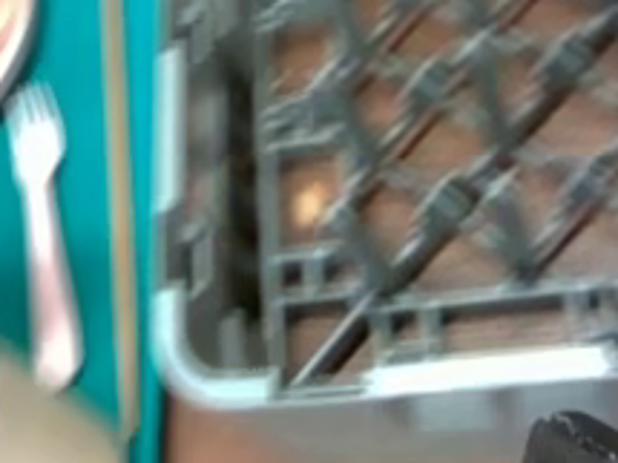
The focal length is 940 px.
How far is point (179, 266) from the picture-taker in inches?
12.85

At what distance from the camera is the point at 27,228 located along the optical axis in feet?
1.523

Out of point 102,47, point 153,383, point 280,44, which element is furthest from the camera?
point 102,47

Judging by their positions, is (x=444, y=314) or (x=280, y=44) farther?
(x=280, y=44)

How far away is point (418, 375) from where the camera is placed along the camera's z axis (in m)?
0.287

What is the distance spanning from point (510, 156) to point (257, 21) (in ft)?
0.427

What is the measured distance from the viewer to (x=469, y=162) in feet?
1.326

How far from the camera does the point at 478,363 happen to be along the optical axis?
0.284 metres

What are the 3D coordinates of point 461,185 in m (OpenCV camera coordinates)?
(0.059, -0.020, 0.393)

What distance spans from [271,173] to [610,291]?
0.142m

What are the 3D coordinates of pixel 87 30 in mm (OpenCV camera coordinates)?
(-121, -110, 493)

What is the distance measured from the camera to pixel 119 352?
425 mm

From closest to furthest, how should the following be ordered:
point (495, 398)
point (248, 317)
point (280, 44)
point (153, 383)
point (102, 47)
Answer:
point (495, 398) < point (248, 317) < point (153, 383) < point (280, 44) < point (102, 47)

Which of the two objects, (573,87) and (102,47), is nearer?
(573,87)

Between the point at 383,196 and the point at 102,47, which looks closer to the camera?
the point at 383,196

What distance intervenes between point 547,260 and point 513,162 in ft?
0.135

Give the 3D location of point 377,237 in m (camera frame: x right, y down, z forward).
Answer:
(0.027, 0.001, 0.407)

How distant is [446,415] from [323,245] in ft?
0.391

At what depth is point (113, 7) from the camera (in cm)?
49.3

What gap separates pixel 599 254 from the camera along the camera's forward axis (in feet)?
1.245

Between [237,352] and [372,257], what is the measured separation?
72 mm

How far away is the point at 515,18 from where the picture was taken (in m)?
0.419

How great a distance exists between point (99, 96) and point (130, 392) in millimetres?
156
